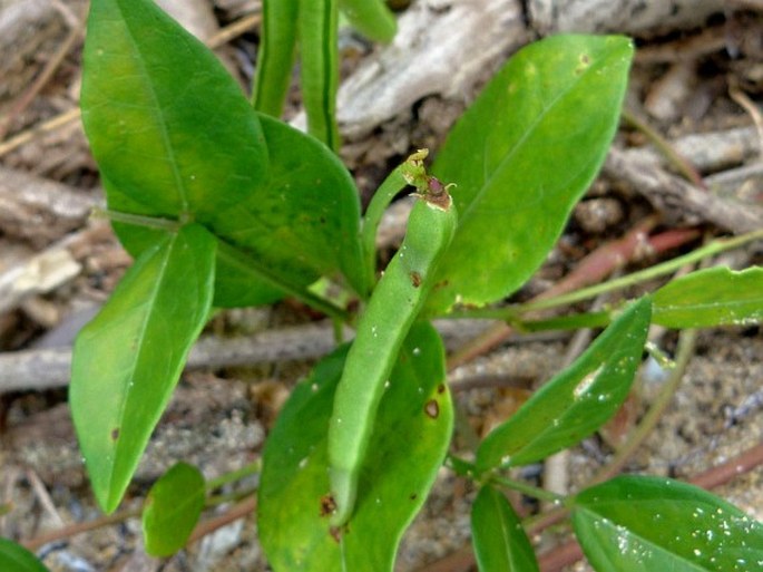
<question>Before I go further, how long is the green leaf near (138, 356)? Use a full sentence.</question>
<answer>Measured end to end, the green leaf near (138, 356) is approximately 57mm.</answer>
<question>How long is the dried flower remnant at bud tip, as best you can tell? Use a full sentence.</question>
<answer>Judging from the image, the dried flower remnant at bud tip is about 11mm long.</answer>
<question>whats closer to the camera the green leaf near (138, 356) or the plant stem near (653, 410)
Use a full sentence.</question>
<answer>Comparing the green leaf near (138, 356) with the plant stem near (653, 410), the nearer to the camera is the green leaf.</answer>
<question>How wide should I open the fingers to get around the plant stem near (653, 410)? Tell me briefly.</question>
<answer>The plant stem near (653, 410) has a width of 3mm.</answer>
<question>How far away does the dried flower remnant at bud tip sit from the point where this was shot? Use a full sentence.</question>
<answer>The picture puts the dried flower remnant at bud tip at a depth of 254mm.</answer>
